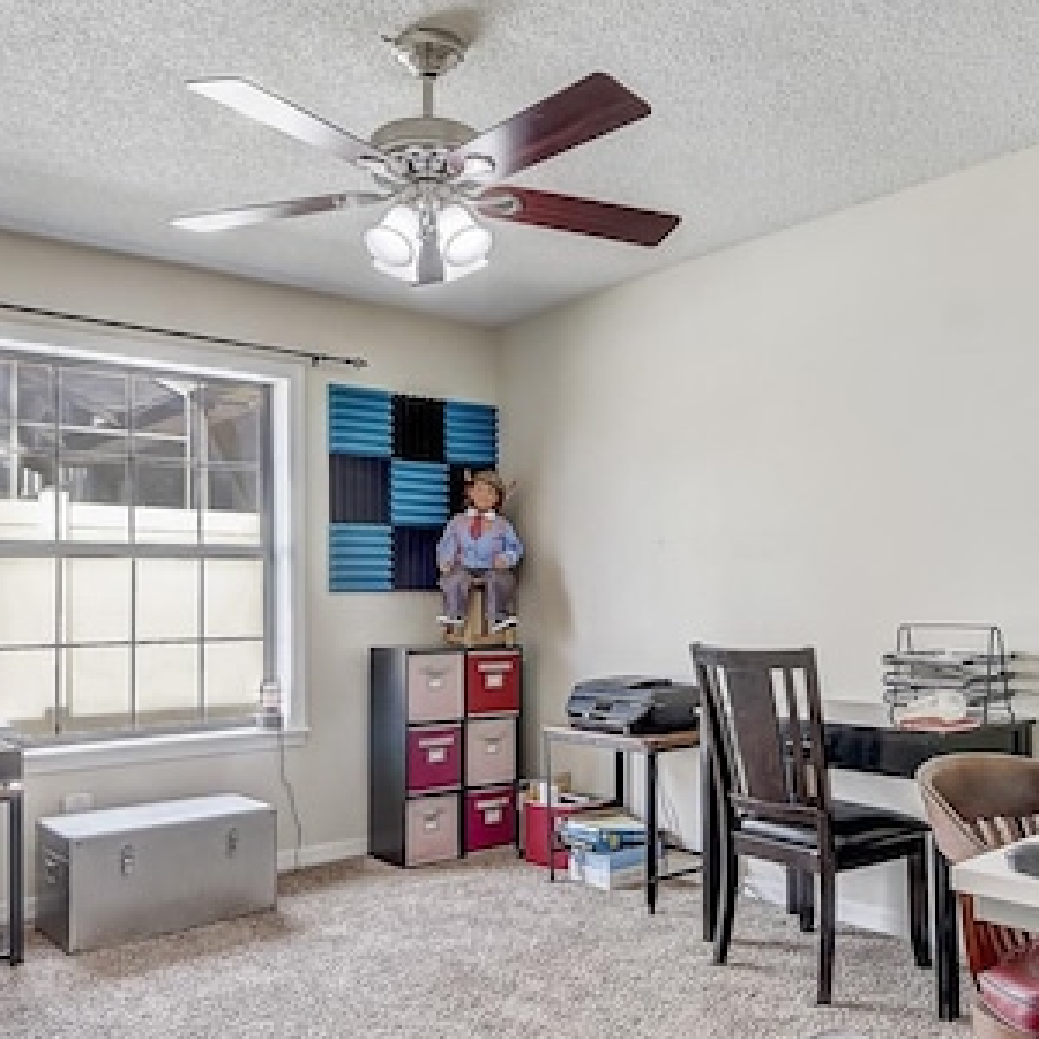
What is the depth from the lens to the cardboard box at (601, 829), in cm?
424.4
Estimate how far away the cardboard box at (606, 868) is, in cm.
417.6
